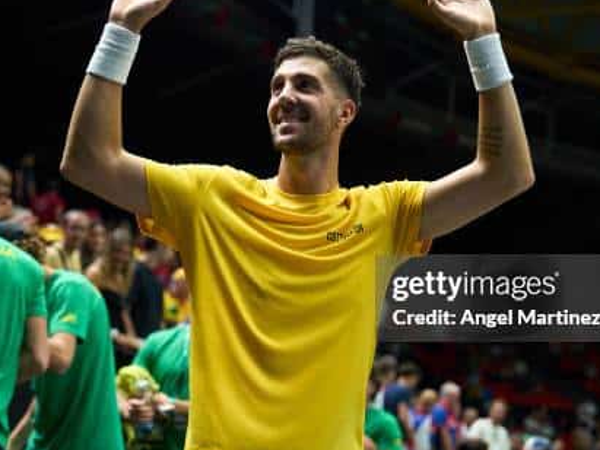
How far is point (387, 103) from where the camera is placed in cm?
1950

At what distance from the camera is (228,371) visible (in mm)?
2655

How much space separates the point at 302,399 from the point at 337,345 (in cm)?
14

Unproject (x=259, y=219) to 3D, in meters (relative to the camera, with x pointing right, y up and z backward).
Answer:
(-0.09, 0.01, -2.79)

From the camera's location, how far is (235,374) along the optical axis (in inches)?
104

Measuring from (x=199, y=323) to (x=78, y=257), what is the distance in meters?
5.35

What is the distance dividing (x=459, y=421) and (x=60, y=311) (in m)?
9.63

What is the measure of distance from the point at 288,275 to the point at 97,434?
2.81 m

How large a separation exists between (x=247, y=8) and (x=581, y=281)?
39.0 feet

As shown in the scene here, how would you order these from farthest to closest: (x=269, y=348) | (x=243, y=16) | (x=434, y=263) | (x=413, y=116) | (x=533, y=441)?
1. (x=413, y=116)
2. (x=243, y=16)
3. (x=533, y=441)
4. (x=434, y=263)
5. (x=269, y=348)

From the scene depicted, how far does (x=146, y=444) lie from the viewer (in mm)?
5514

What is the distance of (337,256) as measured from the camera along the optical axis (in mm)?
2758

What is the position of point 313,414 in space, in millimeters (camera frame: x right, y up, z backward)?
(27, -387, -2637)

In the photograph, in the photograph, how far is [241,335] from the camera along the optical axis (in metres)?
2.68

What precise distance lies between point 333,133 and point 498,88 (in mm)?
388

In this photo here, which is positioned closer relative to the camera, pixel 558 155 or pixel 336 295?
pixel 336 295

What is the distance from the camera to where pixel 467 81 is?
21.7 metres

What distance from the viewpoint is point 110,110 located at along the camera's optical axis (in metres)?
2.66

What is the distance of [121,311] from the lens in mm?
7567

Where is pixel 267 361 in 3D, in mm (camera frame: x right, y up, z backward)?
(-66, -281, -2655)

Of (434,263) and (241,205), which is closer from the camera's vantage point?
(241,205)

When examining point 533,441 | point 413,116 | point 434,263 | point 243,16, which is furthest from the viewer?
point 413,116

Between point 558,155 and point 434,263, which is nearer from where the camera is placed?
point 434,263
